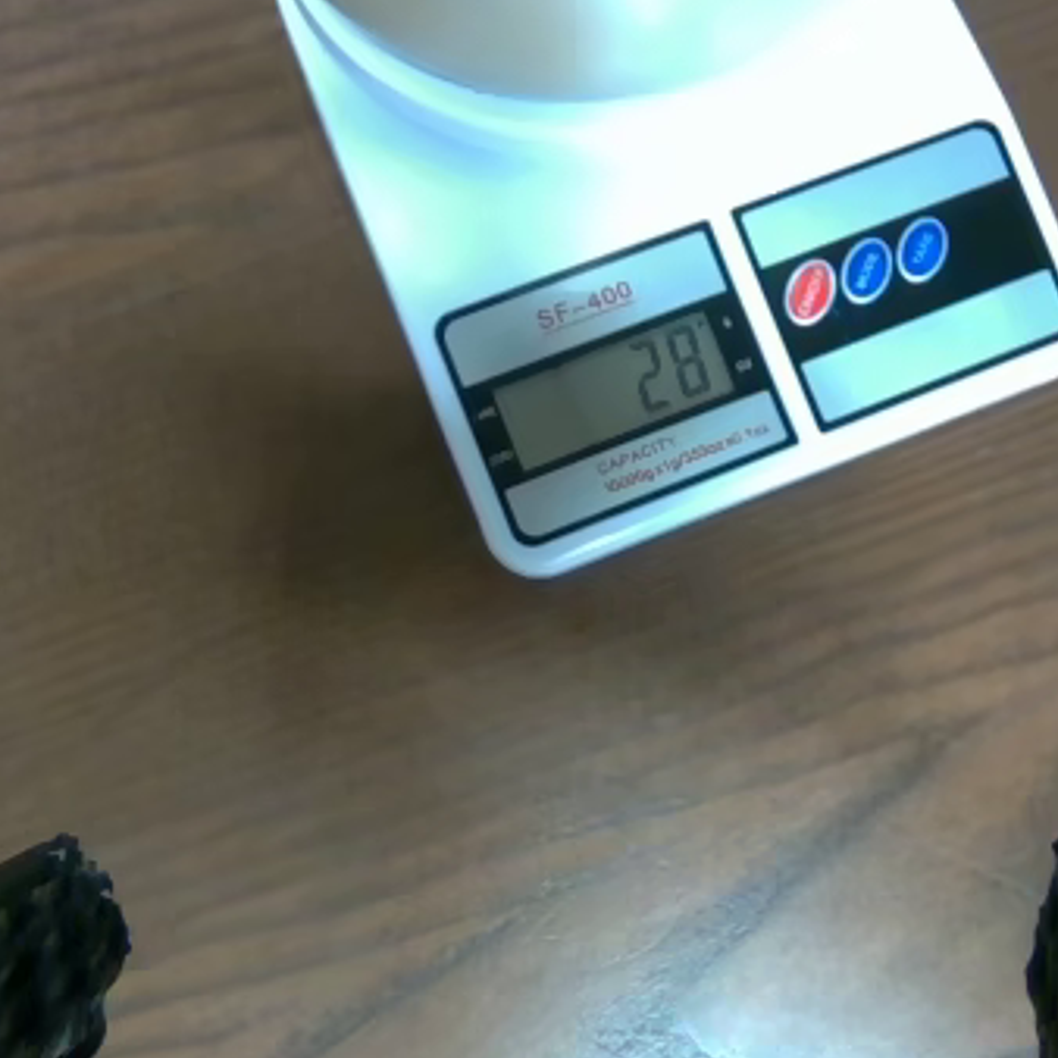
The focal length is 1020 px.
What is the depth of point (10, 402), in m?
0.235
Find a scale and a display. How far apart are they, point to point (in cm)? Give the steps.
Scale: pixel (734, 273), depth ≈ 23.2 cm
Display: pixel (643, 380), depth ≈ 22.7 cm
Gap across the image ≈ 3.3 cm
Depth gap = 23.2 - 22.7 = 0.5 cm
Distance = √(gap across the image² + depth gap²) = √(3.3² + 0.5²) = 3.3 cm
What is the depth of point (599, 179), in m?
0.231
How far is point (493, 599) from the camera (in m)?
0.232
